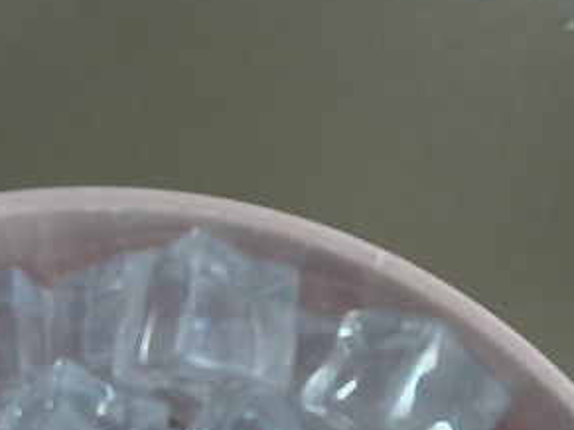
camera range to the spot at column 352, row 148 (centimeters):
24.0
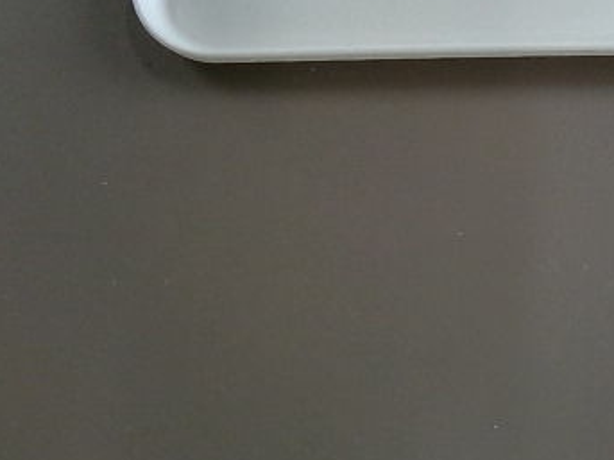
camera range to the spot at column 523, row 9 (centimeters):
31.2
